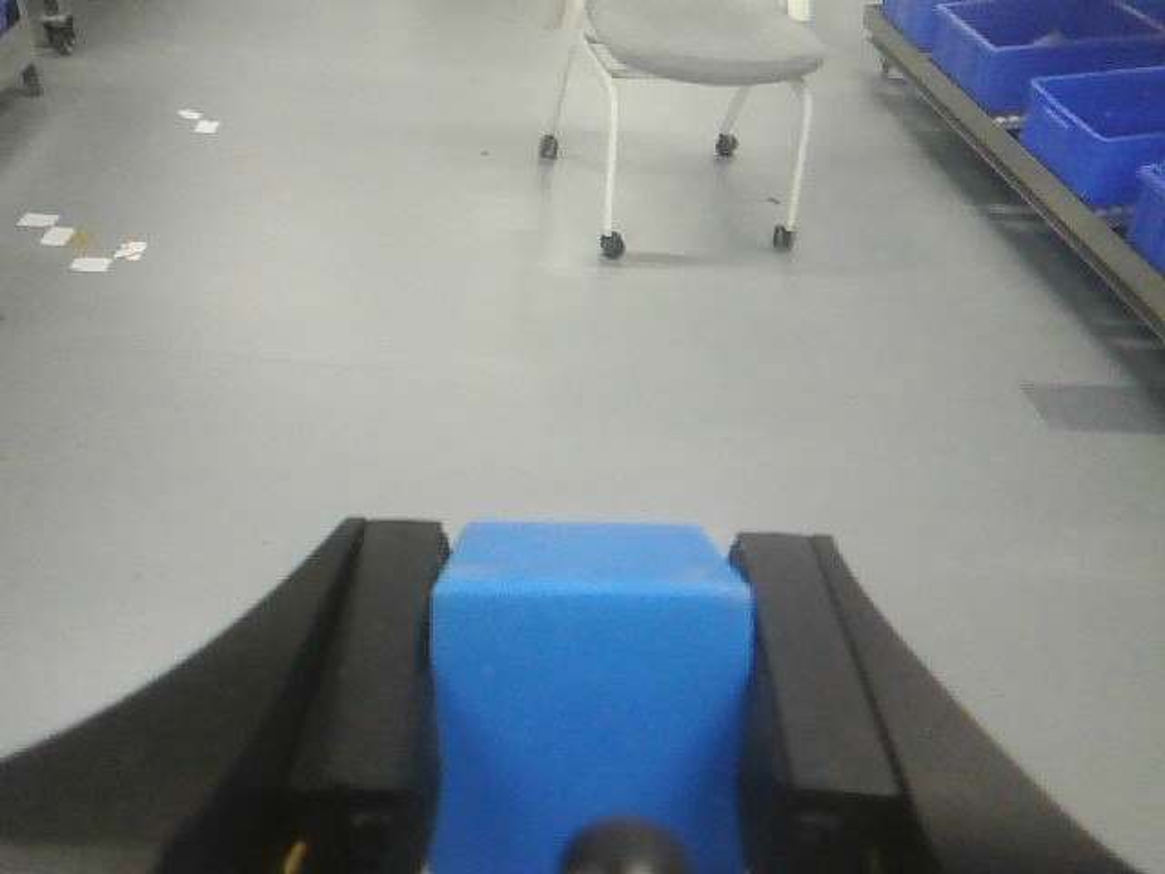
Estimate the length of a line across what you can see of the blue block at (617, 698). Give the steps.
Physical size ≈ 3.5 cm
Edges: (435, 697), (746, 699)
Apparent size = √((746 - 435)² + (699 - 697)²) = 311 px
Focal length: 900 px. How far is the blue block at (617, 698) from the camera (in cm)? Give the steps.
Distance = focal length · physical size / apparent size = 900 · 3.5 / 311 = 10.1 cm
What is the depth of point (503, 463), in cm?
151.5
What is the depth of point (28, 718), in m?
1.073
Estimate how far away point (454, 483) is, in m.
1.474
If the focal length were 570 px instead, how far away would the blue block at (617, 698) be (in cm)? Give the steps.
Distance = focal length · physical size / apparent size = 570 · 3.5 / 311 = 6.4 cm
